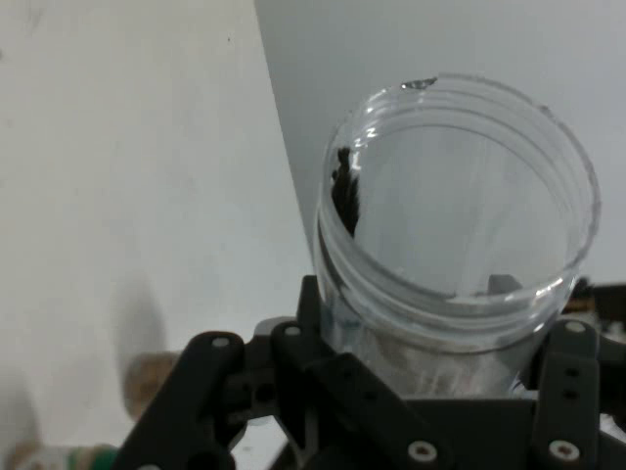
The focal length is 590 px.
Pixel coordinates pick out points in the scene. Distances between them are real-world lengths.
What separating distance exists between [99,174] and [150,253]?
0.090 meters

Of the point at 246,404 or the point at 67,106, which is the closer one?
the point at 246,404

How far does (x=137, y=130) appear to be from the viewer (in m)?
0.576

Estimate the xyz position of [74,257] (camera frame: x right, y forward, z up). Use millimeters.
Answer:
(-195, 487, -19)

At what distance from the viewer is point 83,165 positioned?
20.03 inches

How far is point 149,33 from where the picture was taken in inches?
24.07

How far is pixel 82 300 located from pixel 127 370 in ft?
0.257

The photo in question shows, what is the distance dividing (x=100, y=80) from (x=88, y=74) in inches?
0.53

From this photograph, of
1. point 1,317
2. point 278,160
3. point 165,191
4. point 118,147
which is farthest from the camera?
point 278,160

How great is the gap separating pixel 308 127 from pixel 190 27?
0.390 m

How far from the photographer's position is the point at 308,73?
3.286 feet

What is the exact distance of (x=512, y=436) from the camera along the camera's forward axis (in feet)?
0.349

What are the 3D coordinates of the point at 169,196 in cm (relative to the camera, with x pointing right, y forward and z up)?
(-14.8, 60.6, 3.9)

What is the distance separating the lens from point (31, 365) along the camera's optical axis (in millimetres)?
438

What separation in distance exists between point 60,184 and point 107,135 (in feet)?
0.249

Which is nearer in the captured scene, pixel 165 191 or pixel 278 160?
pixel 165 191

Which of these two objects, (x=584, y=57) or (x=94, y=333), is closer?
(x=94, y=333)

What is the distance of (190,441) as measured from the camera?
4.12 inches

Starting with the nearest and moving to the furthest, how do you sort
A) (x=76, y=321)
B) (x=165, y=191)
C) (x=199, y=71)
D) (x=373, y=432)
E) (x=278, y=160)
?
(x=373, y=432), (x=76, y=321), (x=165, y=191), (x=199, y=71), (x=278, y=160)

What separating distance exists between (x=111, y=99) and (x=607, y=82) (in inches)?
26.76

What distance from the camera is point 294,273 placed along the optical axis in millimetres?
836

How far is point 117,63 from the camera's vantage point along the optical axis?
564mm

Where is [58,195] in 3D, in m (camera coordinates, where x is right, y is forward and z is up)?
(-0.206, 0.480, 0.031)
